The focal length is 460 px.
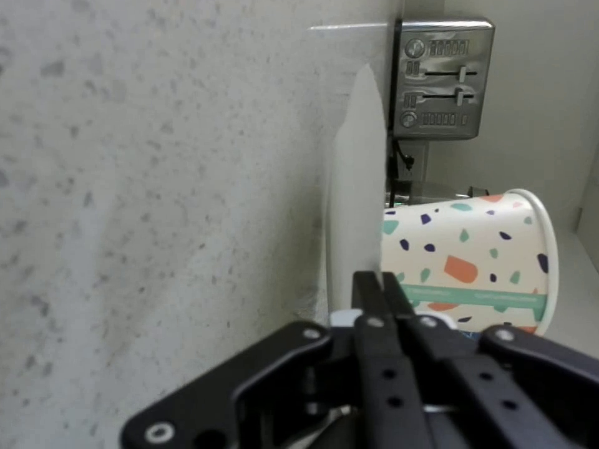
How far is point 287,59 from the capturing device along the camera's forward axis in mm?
230

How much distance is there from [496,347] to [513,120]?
1.28 metres

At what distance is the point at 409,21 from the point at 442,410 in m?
0.98

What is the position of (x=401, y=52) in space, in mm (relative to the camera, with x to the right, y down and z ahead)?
(209, -355, 958)

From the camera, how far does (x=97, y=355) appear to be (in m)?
0.10

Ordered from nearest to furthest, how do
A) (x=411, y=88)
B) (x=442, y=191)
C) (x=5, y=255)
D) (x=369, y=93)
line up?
1. (x=5, y=255)
2. (x=369, y=93)
3. (x=411, y=88)
4. (x=442, y=191)

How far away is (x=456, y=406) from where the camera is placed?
0.09m

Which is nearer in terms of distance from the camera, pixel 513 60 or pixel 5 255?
pixel 5 255

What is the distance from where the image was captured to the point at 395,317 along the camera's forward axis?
126 mm

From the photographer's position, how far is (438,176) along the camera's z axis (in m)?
1.35

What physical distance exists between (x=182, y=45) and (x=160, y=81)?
16 mm

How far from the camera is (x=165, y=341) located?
0.13m

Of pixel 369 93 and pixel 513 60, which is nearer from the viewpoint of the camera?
pixel 369 93

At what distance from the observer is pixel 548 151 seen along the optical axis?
4.100 feet

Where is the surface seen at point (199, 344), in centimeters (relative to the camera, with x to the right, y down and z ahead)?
(-3.5, 4.2, 15.8)

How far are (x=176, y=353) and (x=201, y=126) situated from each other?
0.07 m

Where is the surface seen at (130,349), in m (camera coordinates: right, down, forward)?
(-0.044, 0.032, 0.116)

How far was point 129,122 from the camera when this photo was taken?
0.350 ft

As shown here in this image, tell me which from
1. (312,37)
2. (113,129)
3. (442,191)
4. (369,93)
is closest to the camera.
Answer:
(113,129)

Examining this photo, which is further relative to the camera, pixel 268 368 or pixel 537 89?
pixel 537 89

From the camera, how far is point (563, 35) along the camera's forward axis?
113.1 centimetres

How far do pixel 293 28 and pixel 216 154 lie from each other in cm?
11.1

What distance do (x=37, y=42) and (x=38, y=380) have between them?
6.3cm
